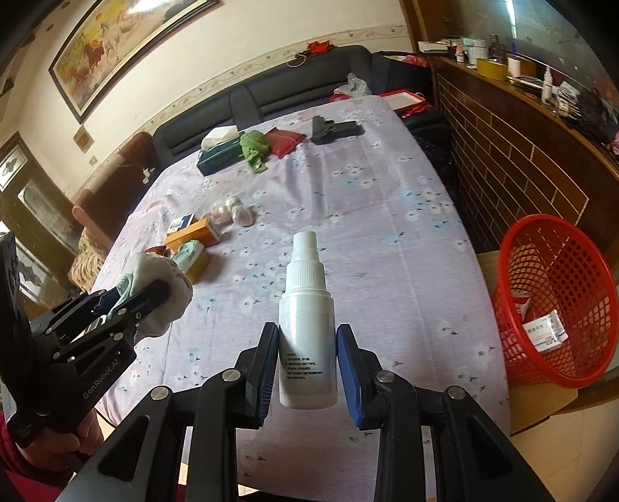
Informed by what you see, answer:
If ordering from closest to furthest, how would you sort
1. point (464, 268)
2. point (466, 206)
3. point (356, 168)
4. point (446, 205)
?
point (464, 268) < point (446, 205) < point (356, 168) < point (466, 206)

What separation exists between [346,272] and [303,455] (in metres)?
0.21

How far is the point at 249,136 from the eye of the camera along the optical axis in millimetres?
518

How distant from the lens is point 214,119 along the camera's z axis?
143.6 cm

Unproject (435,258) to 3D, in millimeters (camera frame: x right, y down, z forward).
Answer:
(145, 7, 251)

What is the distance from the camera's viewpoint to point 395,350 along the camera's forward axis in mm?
208

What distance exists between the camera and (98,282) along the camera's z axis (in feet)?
1.66

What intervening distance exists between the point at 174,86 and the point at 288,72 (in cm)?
100.6

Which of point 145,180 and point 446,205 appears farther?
point 145,180

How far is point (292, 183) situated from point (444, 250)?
0.936 feet

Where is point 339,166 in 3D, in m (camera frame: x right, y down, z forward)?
(0.056, -0.156, 0.425)

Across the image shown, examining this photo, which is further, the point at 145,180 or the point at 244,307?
the point at 145,180

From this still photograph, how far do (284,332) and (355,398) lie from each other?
1.92 inches

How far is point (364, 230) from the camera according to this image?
0.31 metres

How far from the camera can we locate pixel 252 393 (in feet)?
0.22

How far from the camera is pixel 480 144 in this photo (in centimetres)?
63.1

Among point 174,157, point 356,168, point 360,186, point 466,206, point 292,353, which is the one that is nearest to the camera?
point 292,353

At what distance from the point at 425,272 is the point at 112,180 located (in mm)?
2026

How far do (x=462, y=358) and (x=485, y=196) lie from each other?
2.593 feet

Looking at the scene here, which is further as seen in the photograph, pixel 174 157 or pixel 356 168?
pixel 174 157

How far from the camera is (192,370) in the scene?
0.26 meters

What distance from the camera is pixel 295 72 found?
3.953ft

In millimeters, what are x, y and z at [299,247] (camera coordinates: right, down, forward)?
(-5, -2, 127)
